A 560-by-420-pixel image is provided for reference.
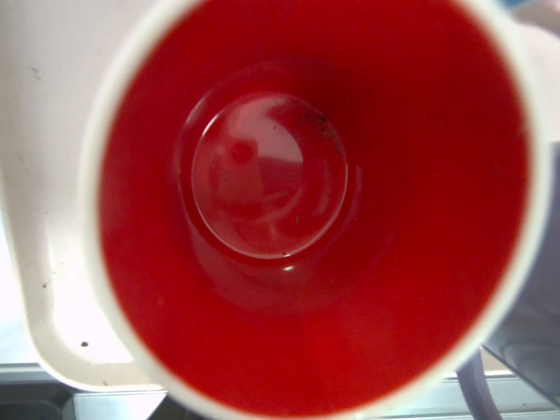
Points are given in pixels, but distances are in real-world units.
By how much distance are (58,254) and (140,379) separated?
7.7 cm

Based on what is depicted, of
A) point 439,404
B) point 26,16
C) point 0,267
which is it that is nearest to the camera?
point 26,16

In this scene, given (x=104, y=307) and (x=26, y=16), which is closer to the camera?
(x=104, y=307)

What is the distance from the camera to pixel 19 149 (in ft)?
0.31

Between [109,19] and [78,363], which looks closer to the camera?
[109,19]

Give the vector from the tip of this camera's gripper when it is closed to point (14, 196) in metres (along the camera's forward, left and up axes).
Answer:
(0.000, 0.110, 0.054)

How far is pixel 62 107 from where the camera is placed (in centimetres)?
9.5

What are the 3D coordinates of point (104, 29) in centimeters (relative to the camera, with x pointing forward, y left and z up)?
(9.2, 7.6, 7.3)

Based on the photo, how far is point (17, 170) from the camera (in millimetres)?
95

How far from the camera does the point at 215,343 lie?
0.195 ft

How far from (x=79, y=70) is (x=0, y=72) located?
0.03 metres

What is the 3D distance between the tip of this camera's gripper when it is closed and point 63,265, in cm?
10.4

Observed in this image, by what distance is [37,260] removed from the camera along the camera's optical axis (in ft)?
0.34

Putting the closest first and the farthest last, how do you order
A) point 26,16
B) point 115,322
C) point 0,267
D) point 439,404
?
point 115,322 < point 26,16 < point 0,267 < point 439,404

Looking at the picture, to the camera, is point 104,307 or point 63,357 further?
point 63,357

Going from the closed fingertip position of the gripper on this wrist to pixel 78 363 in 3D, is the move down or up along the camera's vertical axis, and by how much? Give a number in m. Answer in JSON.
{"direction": "down", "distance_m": 0.030}

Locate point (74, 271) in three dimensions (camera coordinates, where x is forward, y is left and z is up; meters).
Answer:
(0.112, 0.106, -0.029)

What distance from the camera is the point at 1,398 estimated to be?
0.12 metres

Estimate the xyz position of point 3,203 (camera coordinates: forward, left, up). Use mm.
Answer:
(92, 123, 2)

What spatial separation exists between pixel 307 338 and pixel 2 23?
0.16 meters

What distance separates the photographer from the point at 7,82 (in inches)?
3.45

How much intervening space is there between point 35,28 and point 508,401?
34.7cm

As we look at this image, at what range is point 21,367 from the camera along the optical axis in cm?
12.1

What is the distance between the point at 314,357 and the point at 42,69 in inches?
5.83

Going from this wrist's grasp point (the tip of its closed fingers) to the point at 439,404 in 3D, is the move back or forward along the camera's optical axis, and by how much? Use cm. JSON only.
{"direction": "forward", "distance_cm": 8.5}

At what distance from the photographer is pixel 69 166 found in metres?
0.10
